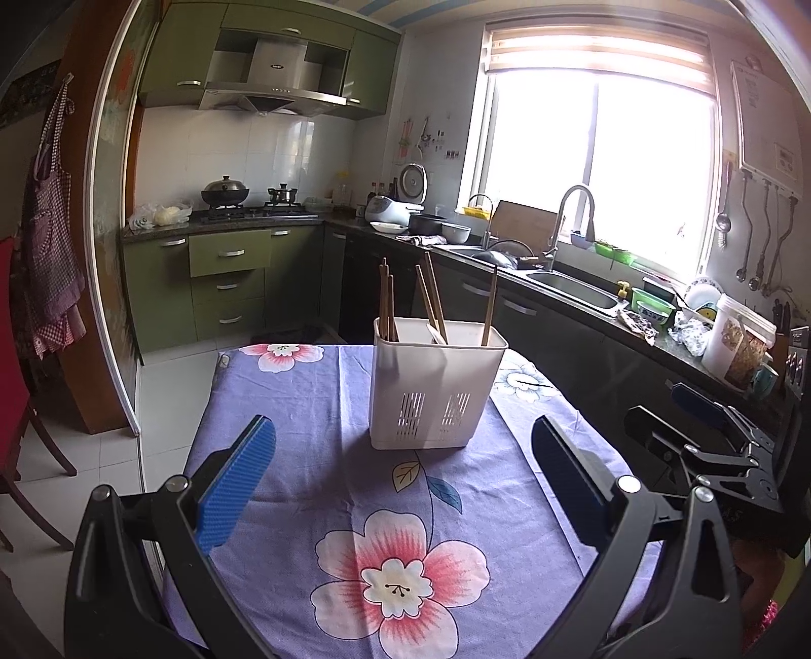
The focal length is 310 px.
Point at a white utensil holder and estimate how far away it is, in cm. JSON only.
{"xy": [429, 394], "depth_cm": 33.7}
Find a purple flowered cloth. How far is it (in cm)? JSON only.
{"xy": [356, 550], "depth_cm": 24.3}
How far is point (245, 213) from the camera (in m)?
1.684
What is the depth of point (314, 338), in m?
2.016
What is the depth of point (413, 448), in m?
0.380
